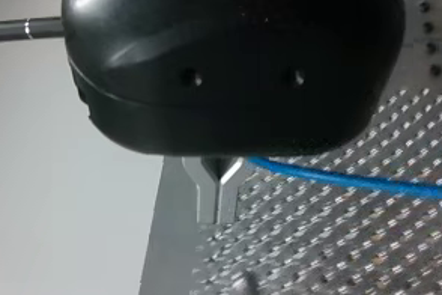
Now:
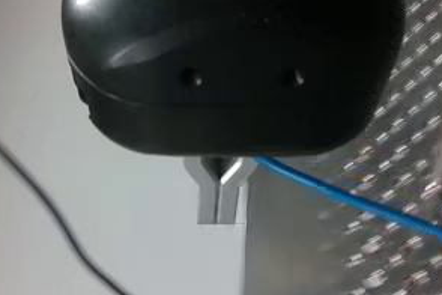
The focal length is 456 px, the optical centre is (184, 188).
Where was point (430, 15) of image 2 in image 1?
[286, 200]
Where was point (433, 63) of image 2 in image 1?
[280, 245]
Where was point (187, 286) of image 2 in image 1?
out of view
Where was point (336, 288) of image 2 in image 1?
out of view
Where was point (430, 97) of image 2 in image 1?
[273, 275]
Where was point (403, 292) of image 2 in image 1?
out of view
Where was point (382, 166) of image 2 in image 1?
out of view
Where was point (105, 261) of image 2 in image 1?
out of view
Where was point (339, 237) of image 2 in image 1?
out of view
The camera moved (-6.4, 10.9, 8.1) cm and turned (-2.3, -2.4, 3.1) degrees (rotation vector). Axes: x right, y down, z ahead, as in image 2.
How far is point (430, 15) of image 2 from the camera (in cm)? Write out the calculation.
In image 1: (286, 200)
Lens distortion: small
With the camera's turn undone = (286, 200) rotated by (2.3, 2.4, -3.1) degrees = (306, 176)
Disparity in y = 176 - 15 = 161 px
Pixels from centre = 176 - 188 = -12 px
Depth = (focal length * move down - pixels from centre * move ahead) / disparity = (456 * 10.9 - (-12) * 8.1) / 161 = (4970.4 - (-97.2)) / 161 = 5067.6 / 161 = 31.5 cm
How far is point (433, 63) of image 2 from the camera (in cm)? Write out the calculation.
In image 1: (280, 245)
Lens distortion: small
With the camera's turn undone = (280, 245) rotated by (2.3, 2.4, -3.1) degrees = (302, 221)
Disparity in y = 221 - 63 = 158 px
Pixels from centre = 221 - 188 = 33 px
Depth = (focal length * move down - pixels from centre * move ahead) / disparity = (456 * 10.9 - 33 * 8.1) / 158 = (4970.4 - 267.3) / 158 = 4703.1 / 158 = 29.8 cm
